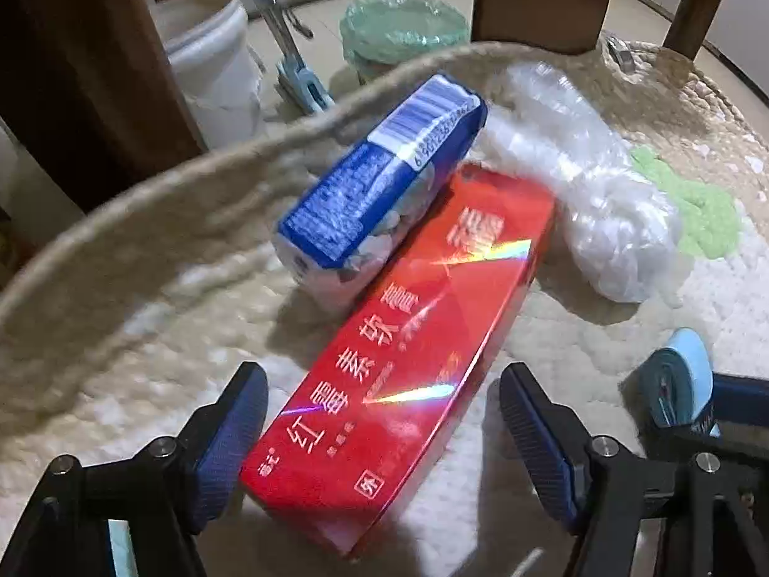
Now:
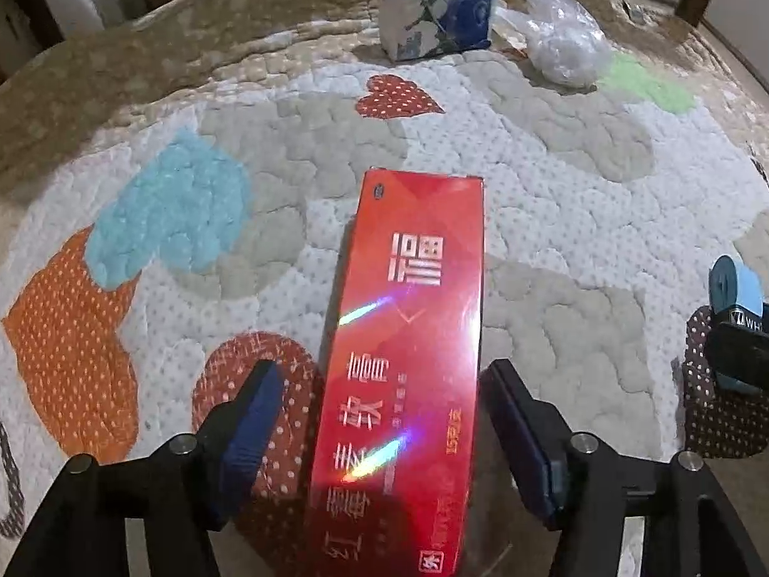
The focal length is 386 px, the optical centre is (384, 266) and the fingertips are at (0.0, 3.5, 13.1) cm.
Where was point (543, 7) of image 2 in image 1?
[540, 110]
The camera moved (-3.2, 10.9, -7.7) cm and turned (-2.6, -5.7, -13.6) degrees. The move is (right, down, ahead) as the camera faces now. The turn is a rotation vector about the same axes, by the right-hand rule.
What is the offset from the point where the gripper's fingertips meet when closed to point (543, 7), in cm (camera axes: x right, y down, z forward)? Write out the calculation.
Match in image 1: (540, 110)
Lens distortion: too large to triangulate
Depth ≈ 20.4 cm
Right of the camera ≈ 10.9 cm
Down from the camera ≈ -17.7 cm
Offset = (right, down, depth) - fingertips = (10.9, -17.7, 20.4) - (0.0, 3.5, 13.1) = (10.9, -21.2, 7.3) cm
Is that point where the fingertips would close? no
